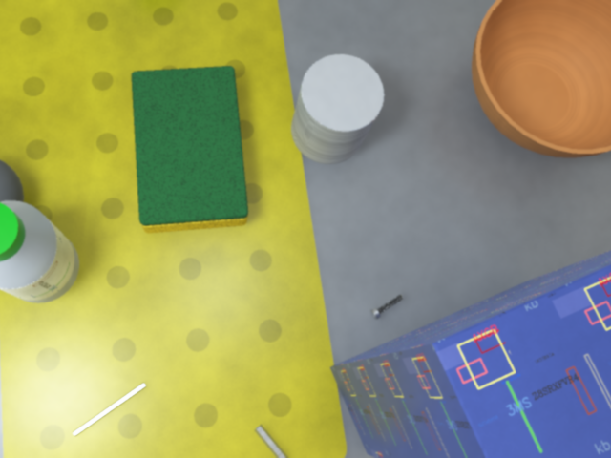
Work out how far point column 173, row 202 is from the camera's viewpoint.
1: 20.9 cm 2: 41.8 cm

2

How far is the sponge at column 188, row 149 from where the picture was taken?
1: 20.8 cm 2: 42.8 cm

2

Which is nearer in depth, the cylinder at column 336, row 108 or point column 585, row 103?
1: point column 585, row 103 2: the cylinder at column 336, row 108

2

From the camera's point of view, is point column 401, row 156 more than 20 cm away?
1: No 2: Yes

2

